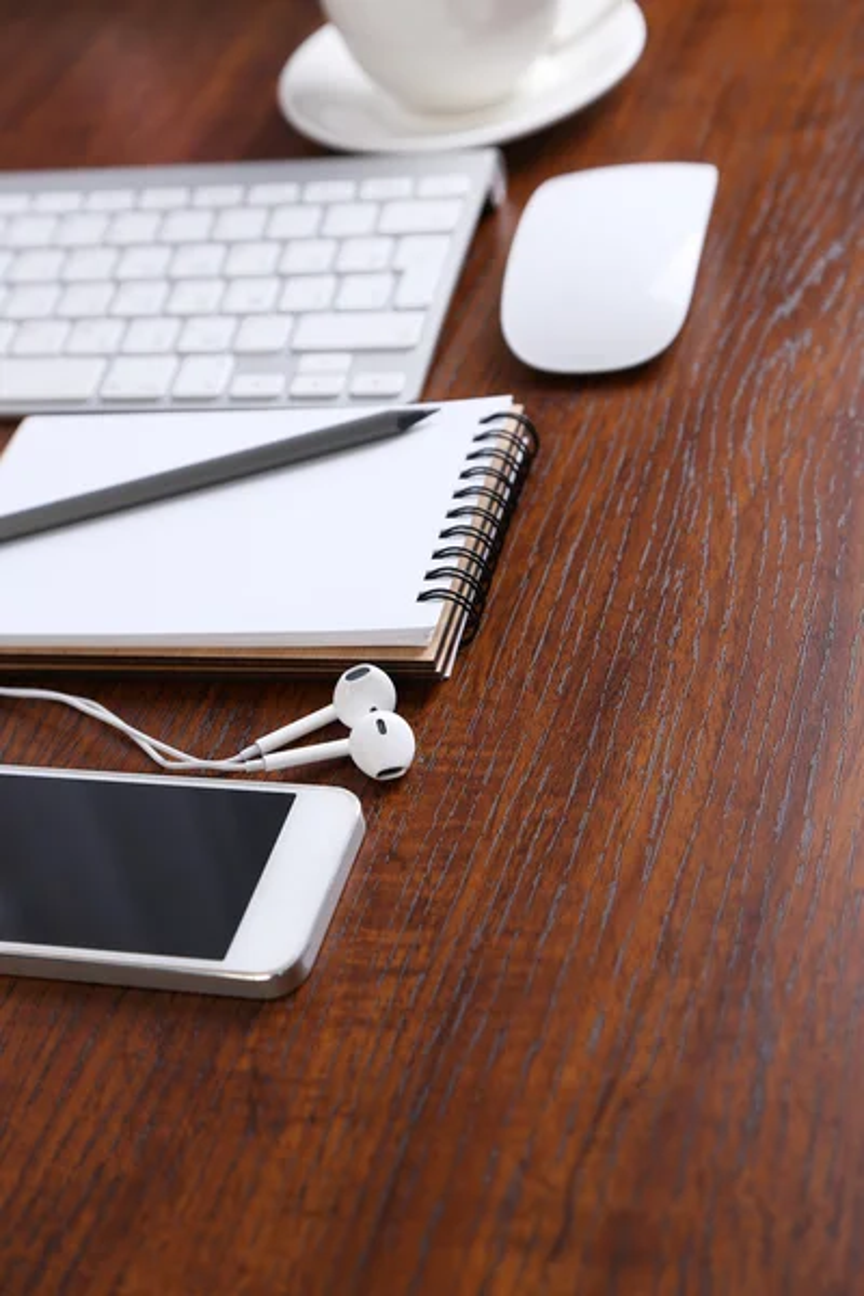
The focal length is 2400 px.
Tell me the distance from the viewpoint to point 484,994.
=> Approximately 51.9 cm
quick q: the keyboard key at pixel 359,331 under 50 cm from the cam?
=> No
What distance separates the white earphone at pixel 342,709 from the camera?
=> Approximately 56.9 cm
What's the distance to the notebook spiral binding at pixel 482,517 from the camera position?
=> Approximately 60.8 cm
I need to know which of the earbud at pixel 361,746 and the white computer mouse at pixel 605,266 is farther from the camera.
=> The white computer mouse
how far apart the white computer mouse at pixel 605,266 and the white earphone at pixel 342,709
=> Approximately 16.7 cm
